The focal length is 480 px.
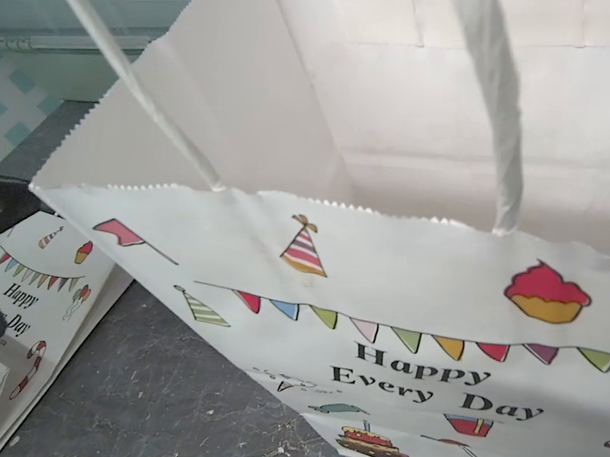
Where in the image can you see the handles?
(484, 54)

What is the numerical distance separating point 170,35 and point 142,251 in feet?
0.297

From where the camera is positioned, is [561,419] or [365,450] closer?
[561,419]

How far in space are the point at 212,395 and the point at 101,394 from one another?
0.349 feet

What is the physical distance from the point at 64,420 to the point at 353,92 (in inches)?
14.44

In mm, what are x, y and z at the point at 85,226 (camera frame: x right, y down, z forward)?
(-67, -1, 183)

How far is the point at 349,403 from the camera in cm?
23.9

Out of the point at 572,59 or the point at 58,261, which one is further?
the point at 58,261

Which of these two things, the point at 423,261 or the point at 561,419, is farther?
the point at 561,419

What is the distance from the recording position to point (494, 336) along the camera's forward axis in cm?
13.3

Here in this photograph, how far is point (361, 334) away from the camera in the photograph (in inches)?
6.63

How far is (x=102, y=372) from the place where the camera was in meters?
0.490

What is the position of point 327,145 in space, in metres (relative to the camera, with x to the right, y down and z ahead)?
(0.016, -0.048, 0.307)

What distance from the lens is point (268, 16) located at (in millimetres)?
262

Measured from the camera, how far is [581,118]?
0.218m

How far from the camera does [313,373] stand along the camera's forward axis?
21.7cm

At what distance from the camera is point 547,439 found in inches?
7.28

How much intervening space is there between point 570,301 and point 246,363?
0.163m
